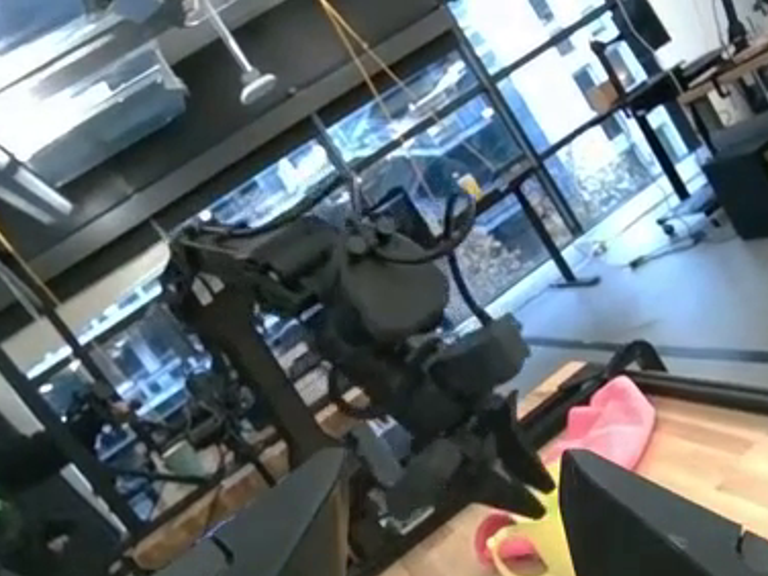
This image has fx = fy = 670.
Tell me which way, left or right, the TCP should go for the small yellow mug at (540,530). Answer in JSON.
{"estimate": "right"}

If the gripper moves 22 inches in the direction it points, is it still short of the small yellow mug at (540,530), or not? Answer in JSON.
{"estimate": false}

